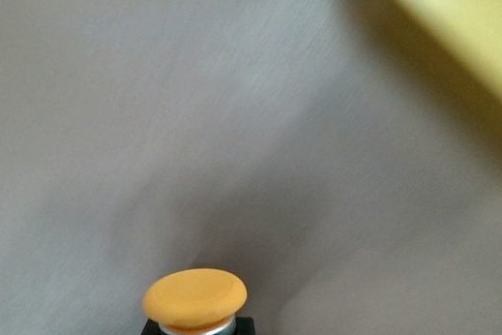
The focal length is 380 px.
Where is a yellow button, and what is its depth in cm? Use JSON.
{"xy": [191, 300], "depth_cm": 13.1}
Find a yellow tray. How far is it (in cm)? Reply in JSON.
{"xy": [477, 8], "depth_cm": 15.3}
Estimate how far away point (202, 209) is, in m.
0.17
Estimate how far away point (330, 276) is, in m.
0.17
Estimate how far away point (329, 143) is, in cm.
16.3
